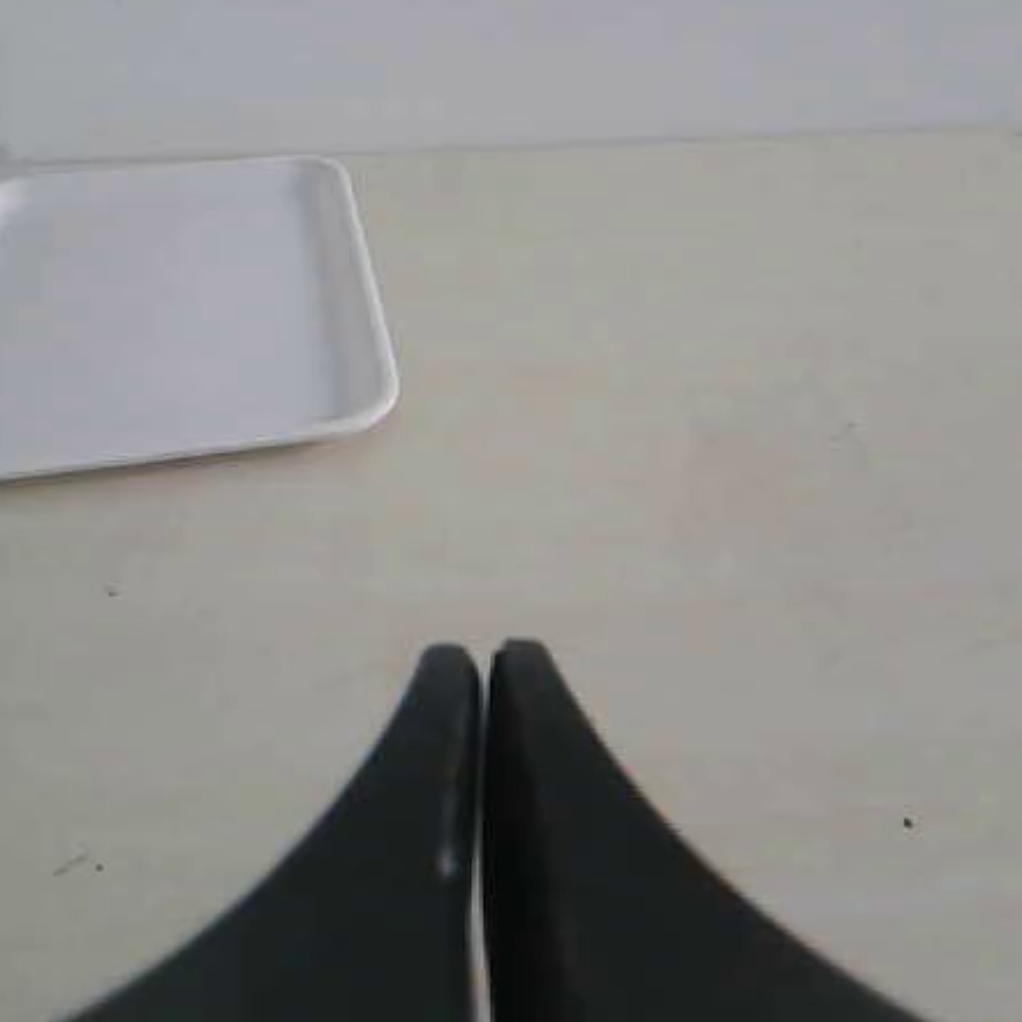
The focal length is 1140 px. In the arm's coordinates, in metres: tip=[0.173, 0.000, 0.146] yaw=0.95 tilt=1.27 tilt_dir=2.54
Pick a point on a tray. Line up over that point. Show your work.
Tray: at (142, 320)
Where the gripper would land: below the picture
Offset right in the picture ≈ -0.163 m
Offset up in the picture ≈ 0.358 m
Picture right, in the arm's axes = (cos(yaw), sin(yaw)) = (cos(0.95), sin(0.95)) = (0.582, 0.813)
Picture up, in the arm's axes = (-sin(yaw), cos(yaw)) = (-0.813, 0.582)
Move = offset right · picture right + offset up · picture up = -0.163 · (0.582, 0.813) + 0.358 · (-0.813, 0.582) = (-0.386, 0.076) m
New position = tip + move = (0.173, 0.000) + (-0.386, 0.076) = (-0.213, 0.076) m
Length of the move = √((-0.386)² + 0.076²) = 0.393 m
Lined up before moving (within 0.02 m)? 0.393 ≥ 0.02, so no
